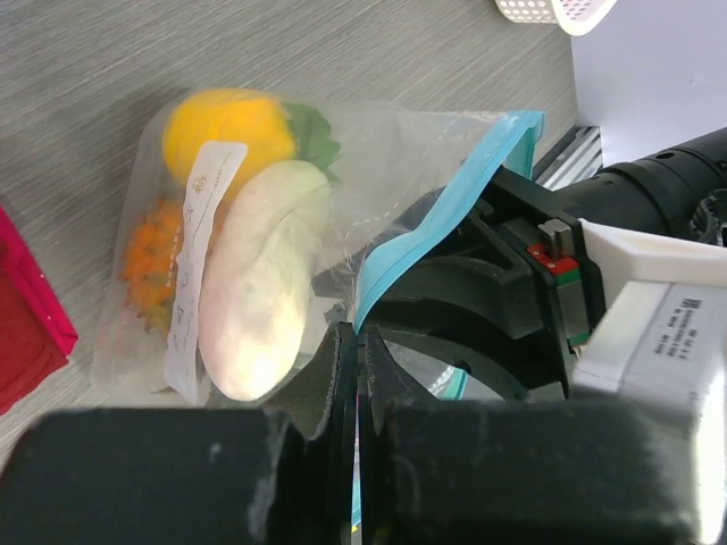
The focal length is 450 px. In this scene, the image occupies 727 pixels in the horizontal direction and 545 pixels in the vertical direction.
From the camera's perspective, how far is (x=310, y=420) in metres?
0.072

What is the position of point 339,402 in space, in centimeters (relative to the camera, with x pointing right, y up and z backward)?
(-0.5, -2.4, -8.5)

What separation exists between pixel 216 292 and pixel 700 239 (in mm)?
194

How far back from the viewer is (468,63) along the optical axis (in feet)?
1.644

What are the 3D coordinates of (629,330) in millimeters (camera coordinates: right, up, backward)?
(51, -11, -84)

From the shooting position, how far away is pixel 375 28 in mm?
411

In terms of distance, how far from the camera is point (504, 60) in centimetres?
54.1

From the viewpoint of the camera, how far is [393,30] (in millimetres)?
424

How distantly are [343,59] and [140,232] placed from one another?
23.1 centimetres

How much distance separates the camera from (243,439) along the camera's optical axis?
1.30 inches

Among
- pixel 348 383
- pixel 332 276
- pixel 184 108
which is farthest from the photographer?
pixel 184 108

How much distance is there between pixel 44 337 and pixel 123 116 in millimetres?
152

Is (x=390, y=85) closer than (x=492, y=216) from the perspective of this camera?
No

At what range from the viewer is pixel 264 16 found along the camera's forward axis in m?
0.342

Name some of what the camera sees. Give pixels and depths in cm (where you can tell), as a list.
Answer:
- zipper [449,210]
- yellow pineapple [223,131]: 23.9 cm
- zip-top bag [385,159]
- cream-white radish [260,284]: 20.6 cm

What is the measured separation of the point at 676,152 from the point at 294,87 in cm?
29.4

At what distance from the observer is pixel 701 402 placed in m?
0.069

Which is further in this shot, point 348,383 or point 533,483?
point 348,383
